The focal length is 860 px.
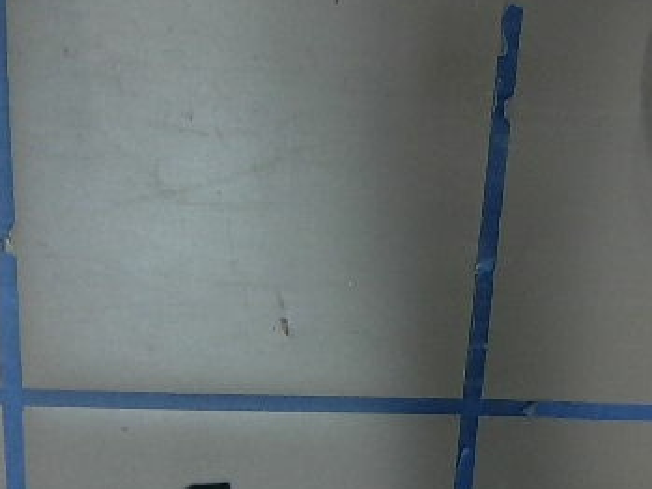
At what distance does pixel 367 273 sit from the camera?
1.476 feet

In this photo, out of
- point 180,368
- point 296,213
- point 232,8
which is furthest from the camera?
point 180,368

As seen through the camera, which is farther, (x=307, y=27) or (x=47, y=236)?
(x=47, y=236)

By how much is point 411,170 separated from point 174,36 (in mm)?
130

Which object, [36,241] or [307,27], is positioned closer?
[307,27]

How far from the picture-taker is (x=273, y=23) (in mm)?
407

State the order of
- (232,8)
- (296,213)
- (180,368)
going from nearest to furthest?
(232,8) → (296,213) → (180,368)

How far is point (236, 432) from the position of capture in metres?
0.482

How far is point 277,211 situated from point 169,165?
0.187 feet

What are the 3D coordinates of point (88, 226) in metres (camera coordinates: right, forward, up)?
(-0.116, 0.444, 0.009)

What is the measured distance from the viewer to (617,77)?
16.23 inches

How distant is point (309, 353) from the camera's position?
46.6 cm

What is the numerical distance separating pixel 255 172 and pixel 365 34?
3.43 inches

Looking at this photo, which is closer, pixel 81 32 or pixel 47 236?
pixel 81 32

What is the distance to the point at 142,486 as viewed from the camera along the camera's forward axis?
1.621ft

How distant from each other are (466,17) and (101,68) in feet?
0.570

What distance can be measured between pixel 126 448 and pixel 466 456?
0.184 m

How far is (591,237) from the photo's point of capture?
44.1 cm

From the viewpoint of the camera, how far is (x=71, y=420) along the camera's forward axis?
481 millimetres

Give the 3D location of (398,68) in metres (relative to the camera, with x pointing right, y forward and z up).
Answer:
(0.035, 0.413, 0.085)

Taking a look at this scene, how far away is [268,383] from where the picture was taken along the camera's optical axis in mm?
472

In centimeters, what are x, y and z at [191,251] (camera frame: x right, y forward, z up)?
(-6.7, 44.7, -0.3)

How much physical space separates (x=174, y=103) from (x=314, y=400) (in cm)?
17.4
